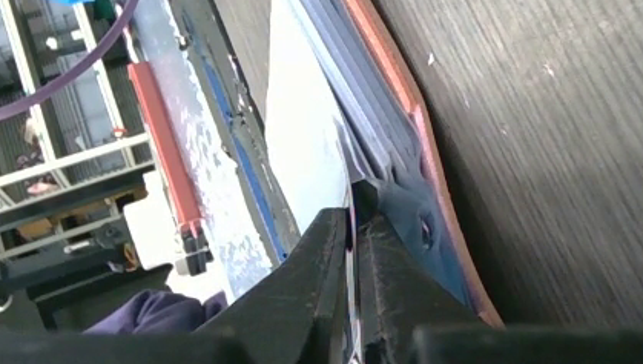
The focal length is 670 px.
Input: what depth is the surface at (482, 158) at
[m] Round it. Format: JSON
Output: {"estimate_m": 0.12}
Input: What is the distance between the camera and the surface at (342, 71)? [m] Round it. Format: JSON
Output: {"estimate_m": 0.15}
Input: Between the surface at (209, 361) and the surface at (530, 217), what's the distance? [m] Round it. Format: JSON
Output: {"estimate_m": 0.08}
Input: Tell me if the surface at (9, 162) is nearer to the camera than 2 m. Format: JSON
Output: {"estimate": false}
